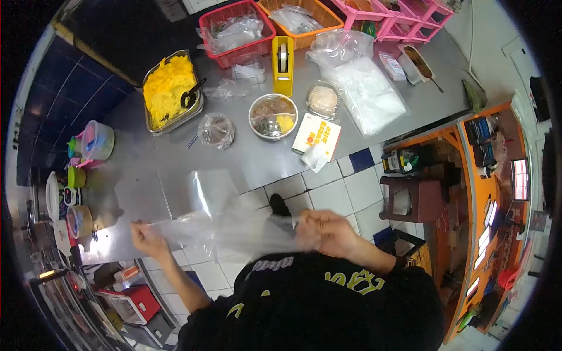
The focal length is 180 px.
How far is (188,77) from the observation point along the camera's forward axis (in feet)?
1.437

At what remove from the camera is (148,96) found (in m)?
0.431

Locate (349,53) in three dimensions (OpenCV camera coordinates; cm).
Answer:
(22.8, -40.8, 47.5)

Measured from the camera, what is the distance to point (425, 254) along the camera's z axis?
0.884 m

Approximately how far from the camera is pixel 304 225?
249 mm

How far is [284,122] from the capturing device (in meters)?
0.450

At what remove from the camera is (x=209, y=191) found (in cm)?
29.2

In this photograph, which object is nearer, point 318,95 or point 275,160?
point 318,95

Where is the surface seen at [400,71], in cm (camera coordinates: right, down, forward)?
(46.1, -39.9, 50.2)

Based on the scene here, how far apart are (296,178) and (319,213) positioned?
1077mm

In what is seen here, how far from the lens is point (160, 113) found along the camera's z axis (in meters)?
0.486

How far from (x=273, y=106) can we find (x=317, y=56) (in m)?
0.251

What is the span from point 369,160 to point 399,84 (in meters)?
0.889

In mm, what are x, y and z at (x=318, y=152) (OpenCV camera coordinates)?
(95, -58, 460)

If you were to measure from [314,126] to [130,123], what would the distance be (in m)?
0.695

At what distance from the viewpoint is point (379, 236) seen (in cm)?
132.5

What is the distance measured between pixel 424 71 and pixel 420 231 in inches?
57.62

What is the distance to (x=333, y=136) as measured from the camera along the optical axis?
46.3cm

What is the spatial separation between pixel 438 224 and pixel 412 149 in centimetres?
69.5
